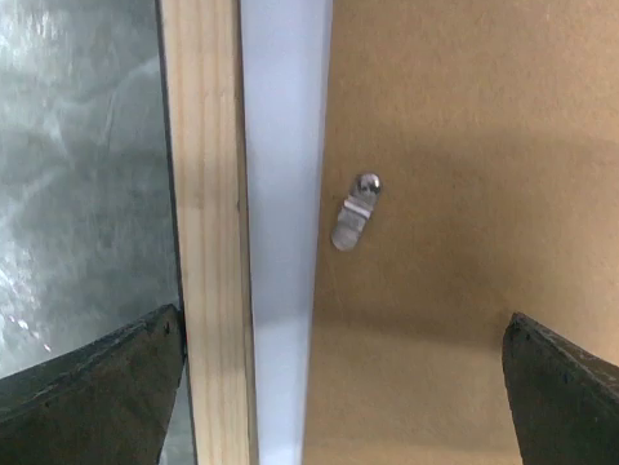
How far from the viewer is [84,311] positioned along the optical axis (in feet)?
0.52

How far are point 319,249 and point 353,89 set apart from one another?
44 mm

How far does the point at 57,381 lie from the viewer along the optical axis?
9.6 cm

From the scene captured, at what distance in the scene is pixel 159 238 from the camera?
0.517ft

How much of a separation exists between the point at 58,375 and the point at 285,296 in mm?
71

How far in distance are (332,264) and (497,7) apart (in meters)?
0.08

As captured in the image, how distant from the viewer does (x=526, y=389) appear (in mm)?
122

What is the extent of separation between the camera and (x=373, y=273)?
6.11 inches

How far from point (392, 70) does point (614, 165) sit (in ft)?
0.20

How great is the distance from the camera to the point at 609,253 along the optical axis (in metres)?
0.14

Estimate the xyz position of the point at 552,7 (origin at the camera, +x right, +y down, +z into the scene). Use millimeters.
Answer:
(59, -55, 131)

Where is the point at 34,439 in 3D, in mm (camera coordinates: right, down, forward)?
(-40, 30, 84)

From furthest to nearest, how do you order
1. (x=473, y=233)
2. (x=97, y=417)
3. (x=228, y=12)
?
(x=473, y=233) → (x=228, y=12) → (x=97, y=417)

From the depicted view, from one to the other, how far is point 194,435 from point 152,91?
0.09 metres

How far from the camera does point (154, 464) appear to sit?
0.13 metres

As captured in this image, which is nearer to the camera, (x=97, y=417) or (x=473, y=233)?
(x=97, y=417)

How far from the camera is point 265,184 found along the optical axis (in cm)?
14.9

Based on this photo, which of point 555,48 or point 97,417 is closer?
point 97,417

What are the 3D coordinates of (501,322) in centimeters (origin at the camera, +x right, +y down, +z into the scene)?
(5.5, 2.6, 15.3)

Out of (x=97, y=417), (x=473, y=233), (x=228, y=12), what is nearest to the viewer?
(x=97, y=417)

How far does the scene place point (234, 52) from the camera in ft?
0.41

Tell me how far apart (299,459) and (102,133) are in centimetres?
11.6
